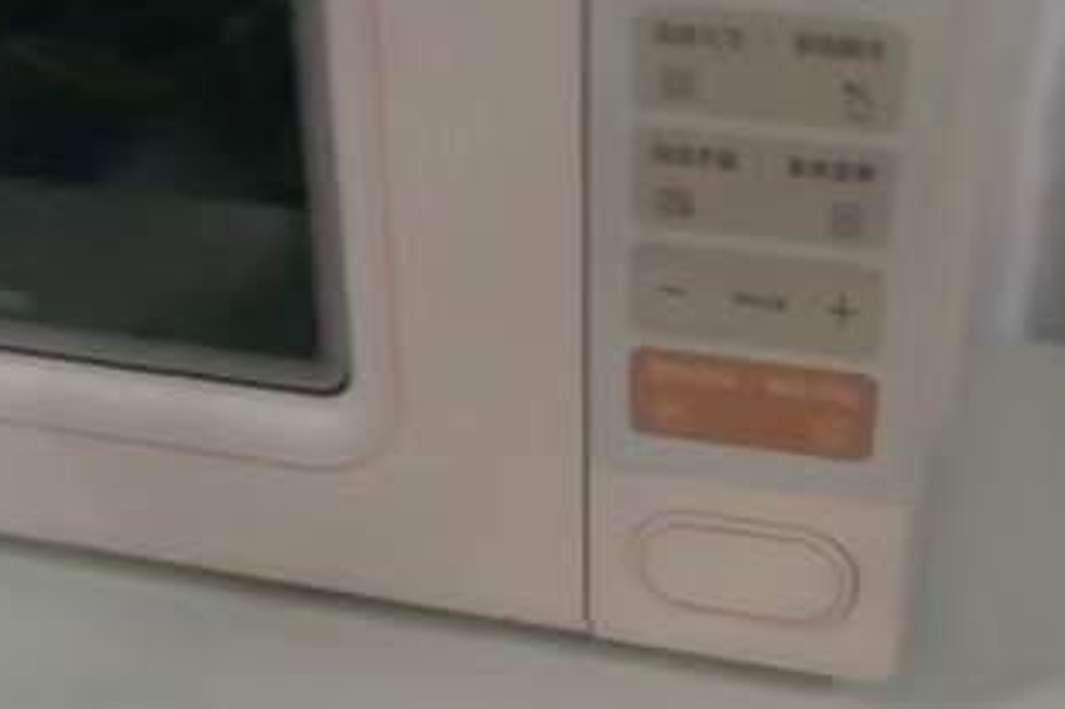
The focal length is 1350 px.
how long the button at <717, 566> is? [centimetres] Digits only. 5.5
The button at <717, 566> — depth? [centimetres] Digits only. 33.9
